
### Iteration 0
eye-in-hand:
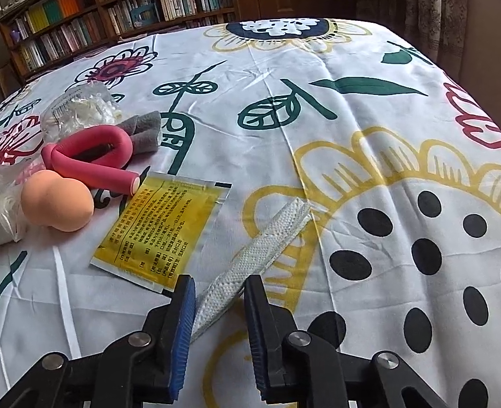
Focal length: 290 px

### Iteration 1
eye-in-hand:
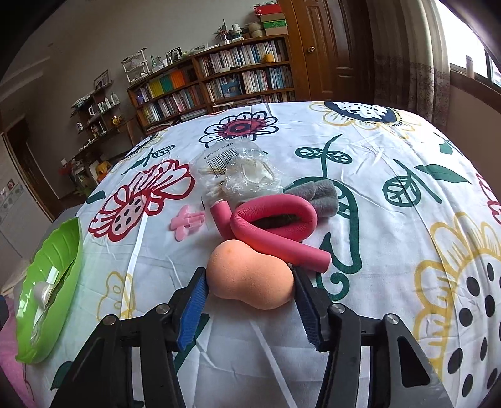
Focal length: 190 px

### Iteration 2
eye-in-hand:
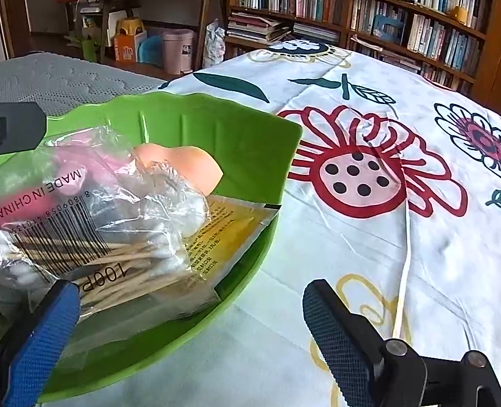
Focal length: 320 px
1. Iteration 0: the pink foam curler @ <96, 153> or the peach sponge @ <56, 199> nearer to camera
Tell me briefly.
It's the peach sponge.
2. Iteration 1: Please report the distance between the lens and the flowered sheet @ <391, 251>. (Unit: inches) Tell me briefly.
Maybe 4.7 in.
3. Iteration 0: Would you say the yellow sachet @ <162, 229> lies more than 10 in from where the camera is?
no
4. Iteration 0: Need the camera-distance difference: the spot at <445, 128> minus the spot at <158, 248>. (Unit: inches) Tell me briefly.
Roughly 1.8 in farther from the camera.
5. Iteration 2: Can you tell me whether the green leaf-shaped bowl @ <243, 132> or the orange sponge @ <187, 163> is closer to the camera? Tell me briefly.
The orange sponge.
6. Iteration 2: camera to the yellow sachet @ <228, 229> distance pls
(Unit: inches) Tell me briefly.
Somewhere near 6.1 in.
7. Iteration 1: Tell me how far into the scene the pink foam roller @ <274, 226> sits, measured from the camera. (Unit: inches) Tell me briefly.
5.5 in or so.
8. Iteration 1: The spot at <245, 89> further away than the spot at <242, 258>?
yes
